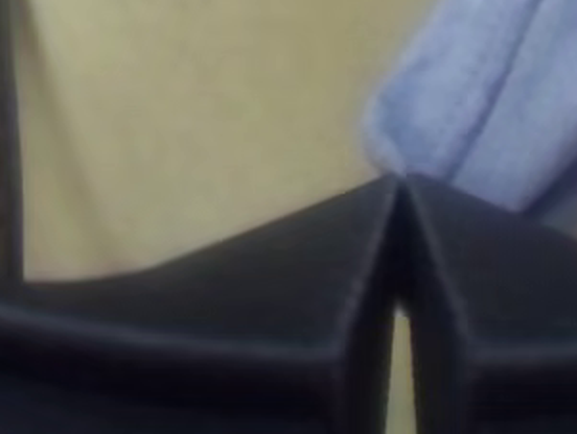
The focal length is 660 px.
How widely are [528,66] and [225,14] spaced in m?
0.084

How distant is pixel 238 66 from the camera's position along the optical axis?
171mm

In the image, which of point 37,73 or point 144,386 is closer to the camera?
point 144,386

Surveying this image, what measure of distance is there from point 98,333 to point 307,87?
132 millimetres

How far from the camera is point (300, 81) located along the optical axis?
167 millimetres

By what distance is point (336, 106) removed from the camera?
16.7cm

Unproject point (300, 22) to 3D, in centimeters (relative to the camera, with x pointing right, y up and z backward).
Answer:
(0.3, 4.9, -16.0)

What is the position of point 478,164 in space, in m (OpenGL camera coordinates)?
(0.036, 0.009, -0.121)

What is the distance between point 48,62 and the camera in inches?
7.52

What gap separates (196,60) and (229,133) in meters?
0.022

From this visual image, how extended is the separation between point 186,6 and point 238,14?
0.050ft

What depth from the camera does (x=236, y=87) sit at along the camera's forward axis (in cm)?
17.4

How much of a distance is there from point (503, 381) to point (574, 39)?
0.297 feet

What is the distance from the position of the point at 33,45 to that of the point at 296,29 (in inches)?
3.43

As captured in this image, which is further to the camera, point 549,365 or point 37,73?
point 37,73

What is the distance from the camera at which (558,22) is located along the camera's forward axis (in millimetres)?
110

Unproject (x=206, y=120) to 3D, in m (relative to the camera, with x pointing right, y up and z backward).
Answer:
(-0.023, 0.026, -0.181)

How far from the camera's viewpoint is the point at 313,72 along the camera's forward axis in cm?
16.5

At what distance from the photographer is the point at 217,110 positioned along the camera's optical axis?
0.586 feet

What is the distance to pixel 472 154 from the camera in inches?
4.76
